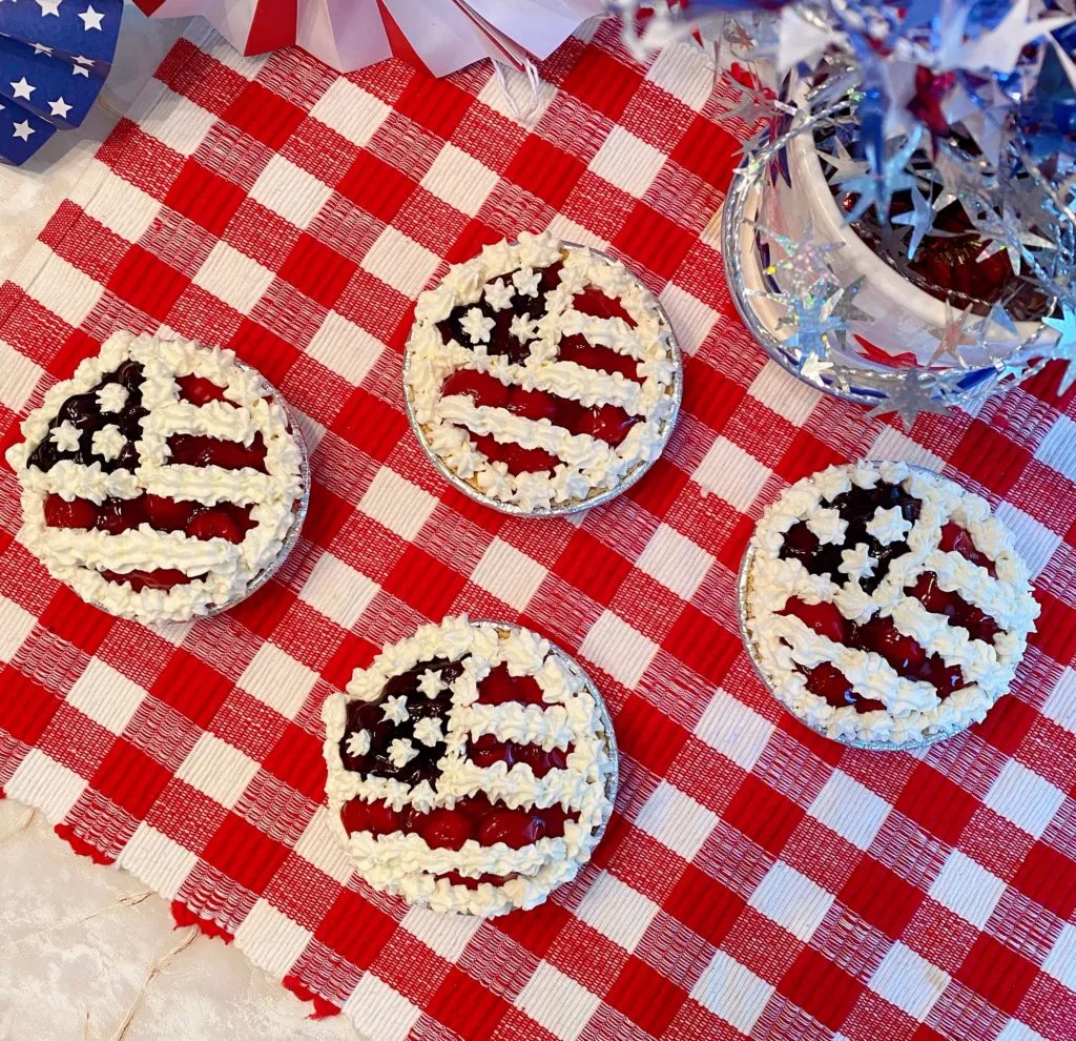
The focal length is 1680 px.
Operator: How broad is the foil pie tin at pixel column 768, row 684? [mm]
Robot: My estimate is 120 mm.
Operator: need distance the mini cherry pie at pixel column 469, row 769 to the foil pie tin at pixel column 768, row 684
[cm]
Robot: The distance is about 13 cm.
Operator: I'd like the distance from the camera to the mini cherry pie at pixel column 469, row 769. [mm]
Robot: The camera is 694 mm from the mini cherry pie at pixel column 469, row 769.
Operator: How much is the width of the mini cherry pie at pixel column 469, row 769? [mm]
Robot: Somewhere near 124 mm.
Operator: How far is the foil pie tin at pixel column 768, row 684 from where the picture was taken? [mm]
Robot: Estimated at 717 mm.
